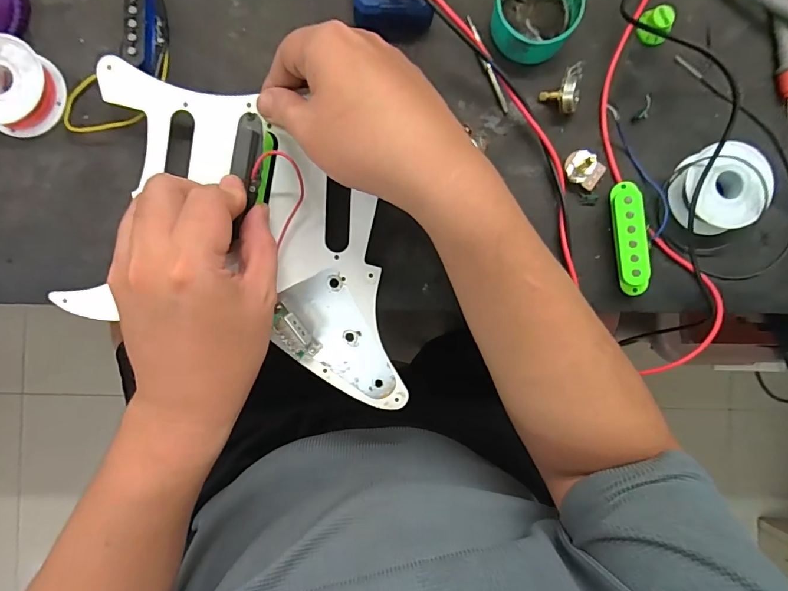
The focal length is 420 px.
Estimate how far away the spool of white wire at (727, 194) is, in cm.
30.6
